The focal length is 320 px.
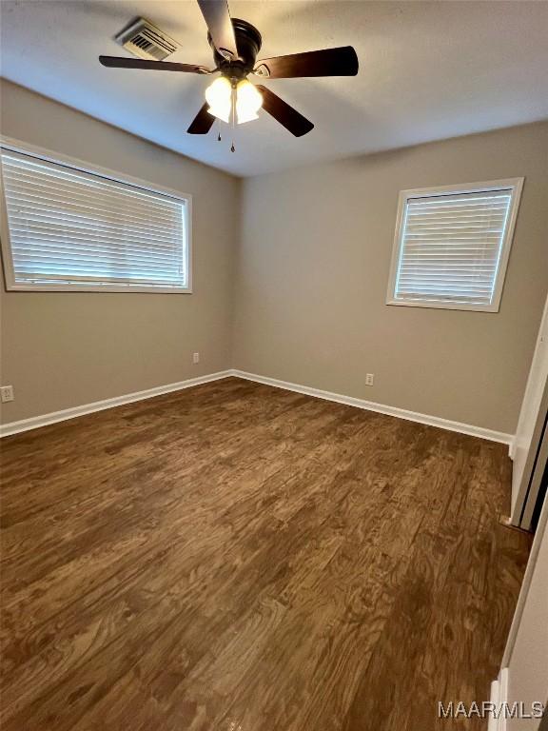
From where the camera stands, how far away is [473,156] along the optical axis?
278 centimetres

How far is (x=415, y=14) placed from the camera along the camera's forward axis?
1.57m

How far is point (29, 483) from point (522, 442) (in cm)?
326

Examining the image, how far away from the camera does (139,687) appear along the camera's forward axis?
1.05m

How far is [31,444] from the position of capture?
253cm

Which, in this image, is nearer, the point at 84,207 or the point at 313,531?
the point at 313,531

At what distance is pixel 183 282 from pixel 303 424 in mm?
2201

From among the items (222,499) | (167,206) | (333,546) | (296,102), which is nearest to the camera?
(333,546)

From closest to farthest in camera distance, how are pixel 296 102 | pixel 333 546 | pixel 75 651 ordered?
pixel 75 651
pixel 333 546
pixel 296 102

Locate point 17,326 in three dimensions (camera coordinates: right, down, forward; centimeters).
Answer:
(-206, -31, 261)

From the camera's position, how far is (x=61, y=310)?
284 cm

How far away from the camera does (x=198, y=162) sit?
3.66 m

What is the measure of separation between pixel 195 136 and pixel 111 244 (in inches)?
49.6

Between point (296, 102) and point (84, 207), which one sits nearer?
point (296, 102)

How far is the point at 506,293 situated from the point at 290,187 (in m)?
2.53

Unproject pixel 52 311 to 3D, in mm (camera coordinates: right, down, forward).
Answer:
(-1897, -461, 2787)

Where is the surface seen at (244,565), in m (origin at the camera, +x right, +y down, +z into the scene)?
(-0.14, 0.95, 1.53)

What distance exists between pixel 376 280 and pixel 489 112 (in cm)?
150

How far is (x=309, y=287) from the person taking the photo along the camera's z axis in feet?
12.7

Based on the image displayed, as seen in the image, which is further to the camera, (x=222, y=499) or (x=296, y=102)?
(x=296, y=102)

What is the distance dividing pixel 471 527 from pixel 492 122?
9.66 feet

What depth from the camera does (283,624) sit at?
4.19 feet

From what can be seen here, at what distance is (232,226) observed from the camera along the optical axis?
14.0ft
